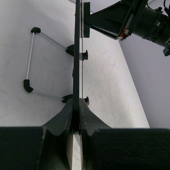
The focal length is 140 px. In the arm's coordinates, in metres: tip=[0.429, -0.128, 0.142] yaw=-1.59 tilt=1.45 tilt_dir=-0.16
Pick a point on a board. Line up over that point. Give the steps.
Board: at (77, 51)
Where the gripper would land: (16, 122)
Error right in the picture ≈ -0.021 m (as if seen from straight overhead; perspective puts the point's pixel right of the landing spot)
Error up in the picture ≈ 0.044 m
Picture right, in the arm's axes = (cos(yaw), sin(yaw)) = (cos(-1.59), sin(-1.59)) = (-0.019, -1.000)
Picture up, in the arm's axes = (-sin(yaw), cos(yaw)) = (1.000, -0.019)
Move = error right · picture right + error up · picture up = -0.021 · (-0.019, -1.000) + 0.044 · (1.000, -0.019) = (0.044, 0.020) m
Target = tip + move = (0.429, -0.128) + (0.044, 0.020) = (0.473, -0.108) m
Distance to move = √(0.044² + 0.020²) = 0.048 m
Lined up before the move (within 0.02 m)? 0.048 ≥ 0.02, so no
